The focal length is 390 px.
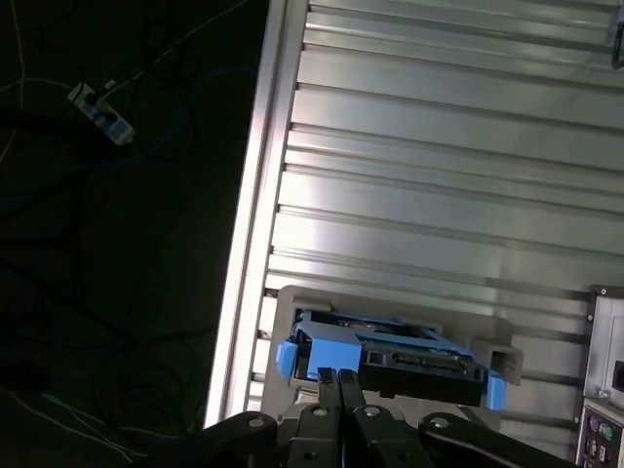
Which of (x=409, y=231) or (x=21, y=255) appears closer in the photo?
(x=409, y=231)

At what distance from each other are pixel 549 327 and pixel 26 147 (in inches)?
56.80

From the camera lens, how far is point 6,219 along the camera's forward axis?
0.93 m

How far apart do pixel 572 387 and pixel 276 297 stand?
0.945ft

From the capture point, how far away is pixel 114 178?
1.20 metres

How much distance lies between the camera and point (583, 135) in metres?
0.37

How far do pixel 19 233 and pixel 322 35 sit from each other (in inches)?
48.71

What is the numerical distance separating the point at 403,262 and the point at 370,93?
16.6 cm

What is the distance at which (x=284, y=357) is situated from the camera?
0.20 m

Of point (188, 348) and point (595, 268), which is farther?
point (188, 348)

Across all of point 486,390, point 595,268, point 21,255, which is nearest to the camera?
point 486,390

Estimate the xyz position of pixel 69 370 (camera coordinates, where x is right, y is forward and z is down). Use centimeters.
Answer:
(-75.2, 118.4, 40.7)

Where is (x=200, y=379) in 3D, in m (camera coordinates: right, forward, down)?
(-0.344, 1.183, 0.434)

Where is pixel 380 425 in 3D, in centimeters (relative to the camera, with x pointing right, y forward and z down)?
(1.8, 10.1, 4.9)

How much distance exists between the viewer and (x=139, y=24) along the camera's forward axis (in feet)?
4.01

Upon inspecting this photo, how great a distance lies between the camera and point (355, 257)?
0.36 meters

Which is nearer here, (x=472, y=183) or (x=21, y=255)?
(x=472, y=183)

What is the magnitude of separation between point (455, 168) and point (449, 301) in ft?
0.41

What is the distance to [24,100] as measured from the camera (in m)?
1.20

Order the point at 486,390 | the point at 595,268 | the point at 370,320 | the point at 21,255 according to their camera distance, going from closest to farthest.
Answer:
the point at 486,390, the point at 370,320, the point at 595,268, the point at 21,255

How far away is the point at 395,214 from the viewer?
14.35 inches

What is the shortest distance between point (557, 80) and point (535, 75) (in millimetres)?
21

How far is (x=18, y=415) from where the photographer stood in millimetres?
1184
